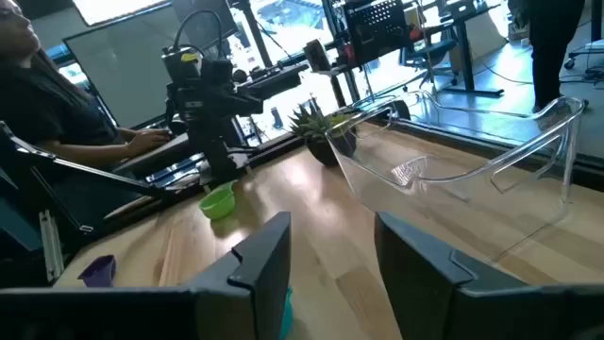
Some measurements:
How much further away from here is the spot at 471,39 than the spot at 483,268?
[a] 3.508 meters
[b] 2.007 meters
a

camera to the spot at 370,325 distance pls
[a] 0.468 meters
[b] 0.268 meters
b

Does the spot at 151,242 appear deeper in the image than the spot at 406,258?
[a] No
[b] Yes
b

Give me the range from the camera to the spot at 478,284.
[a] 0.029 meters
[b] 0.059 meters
b

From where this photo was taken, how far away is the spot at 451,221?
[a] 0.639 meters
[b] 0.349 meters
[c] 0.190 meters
b

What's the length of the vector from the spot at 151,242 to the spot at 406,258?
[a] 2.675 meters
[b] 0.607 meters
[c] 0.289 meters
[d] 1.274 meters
b

